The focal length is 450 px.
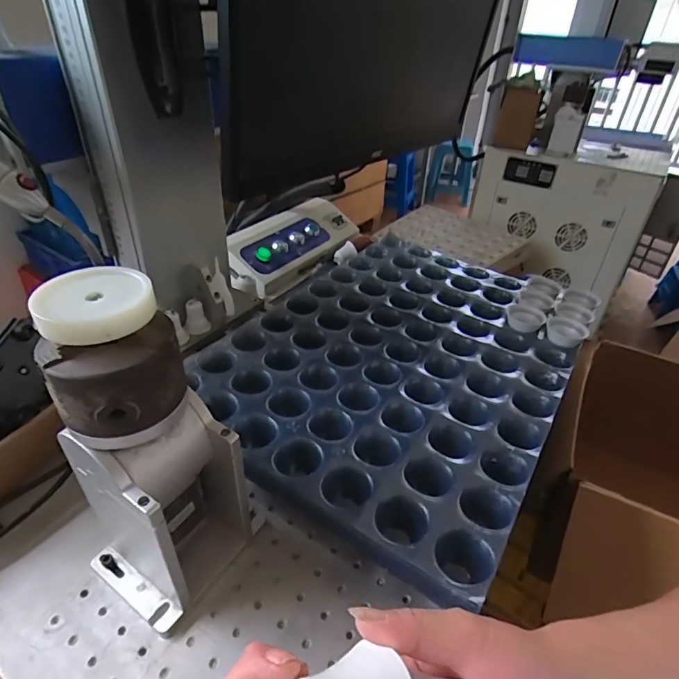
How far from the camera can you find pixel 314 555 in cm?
40.7

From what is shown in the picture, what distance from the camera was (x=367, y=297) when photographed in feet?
2.203

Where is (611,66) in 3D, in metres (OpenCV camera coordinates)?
(1.073, -1.078, 1.763)

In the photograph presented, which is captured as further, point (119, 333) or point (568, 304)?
point (568, 304)

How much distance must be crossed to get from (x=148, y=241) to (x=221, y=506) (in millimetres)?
309

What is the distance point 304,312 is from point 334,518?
318mm

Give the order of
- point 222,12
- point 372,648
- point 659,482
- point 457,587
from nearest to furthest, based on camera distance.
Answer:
1. point 372,648
2. point 457,587
3. point 222,12
4. point 659,482

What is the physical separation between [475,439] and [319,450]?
15.8cm

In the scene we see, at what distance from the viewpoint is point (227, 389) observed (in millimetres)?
480

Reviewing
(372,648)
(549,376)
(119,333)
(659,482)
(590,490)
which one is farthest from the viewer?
(659,482)

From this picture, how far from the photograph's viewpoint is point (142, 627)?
35.2 cm

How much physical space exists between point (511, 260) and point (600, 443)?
3.322 ft

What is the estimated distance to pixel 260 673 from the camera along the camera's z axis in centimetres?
19.9

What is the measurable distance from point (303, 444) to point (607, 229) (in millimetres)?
1895

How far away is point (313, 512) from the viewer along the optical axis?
1.251 feet

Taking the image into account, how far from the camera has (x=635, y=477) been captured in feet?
3.262

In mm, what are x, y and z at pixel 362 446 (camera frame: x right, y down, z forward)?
(24, 112, 470)

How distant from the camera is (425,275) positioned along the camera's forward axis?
0.731 meters

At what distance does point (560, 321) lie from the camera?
0.620 m

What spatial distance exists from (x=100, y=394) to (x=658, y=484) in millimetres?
1147

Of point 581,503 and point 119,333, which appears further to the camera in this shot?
point 581,503

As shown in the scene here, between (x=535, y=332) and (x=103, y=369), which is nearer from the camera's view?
(x=103, y=369)

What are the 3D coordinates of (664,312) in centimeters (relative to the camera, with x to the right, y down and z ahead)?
(163.8, -13.5, 224.9)
